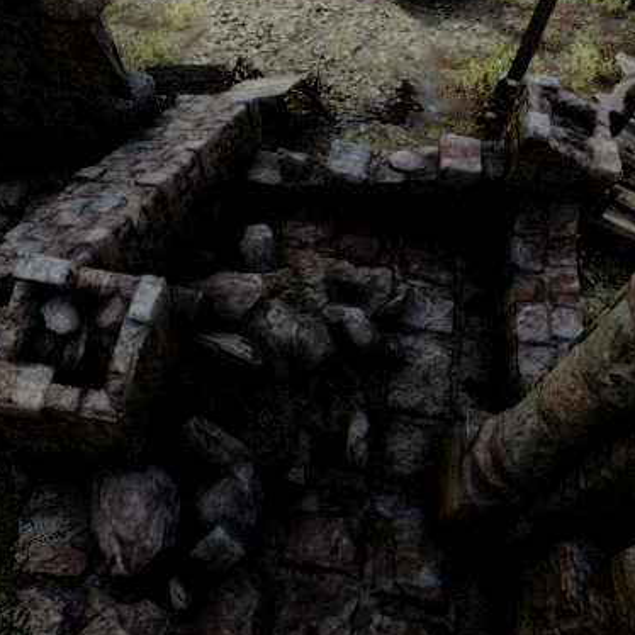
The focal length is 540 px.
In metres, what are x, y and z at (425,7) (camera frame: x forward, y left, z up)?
(16.82, -3.19, 9.09)

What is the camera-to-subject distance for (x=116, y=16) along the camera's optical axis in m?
15.0

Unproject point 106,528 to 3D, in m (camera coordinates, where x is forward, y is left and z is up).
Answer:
(5.40, 2.16, -2.17)

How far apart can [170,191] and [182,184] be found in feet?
1.12

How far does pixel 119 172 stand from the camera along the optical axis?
728 cm

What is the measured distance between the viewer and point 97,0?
722cm

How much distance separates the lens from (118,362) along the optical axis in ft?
15.4

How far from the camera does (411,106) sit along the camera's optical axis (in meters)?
13.9

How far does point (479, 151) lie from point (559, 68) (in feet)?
32.3

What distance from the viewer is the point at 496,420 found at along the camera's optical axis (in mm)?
5306

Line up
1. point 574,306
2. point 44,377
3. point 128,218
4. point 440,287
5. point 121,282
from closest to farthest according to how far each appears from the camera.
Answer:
point 44,377 → point 121,282 → point 128,218 → point 574,306 → point 440,287

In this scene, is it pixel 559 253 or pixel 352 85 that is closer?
pixel 559 253

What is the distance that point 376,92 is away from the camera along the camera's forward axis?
46.2 feet

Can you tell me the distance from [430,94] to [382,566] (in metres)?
12.2

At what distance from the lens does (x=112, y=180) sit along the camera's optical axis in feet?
23.3

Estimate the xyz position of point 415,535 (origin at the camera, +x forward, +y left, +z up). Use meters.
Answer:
(5.95, -1.10, -2.47)

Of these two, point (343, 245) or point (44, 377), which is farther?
point (343, 245)

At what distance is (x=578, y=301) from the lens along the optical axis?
22.6 feet

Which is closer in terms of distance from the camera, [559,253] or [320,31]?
[559,253]

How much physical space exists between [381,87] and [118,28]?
6959mm

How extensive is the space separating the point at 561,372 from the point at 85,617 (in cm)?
498

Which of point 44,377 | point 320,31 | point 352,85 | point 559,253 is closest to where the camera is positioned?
point 44,377

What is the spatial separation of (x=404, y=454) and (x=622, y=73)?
13.9 m
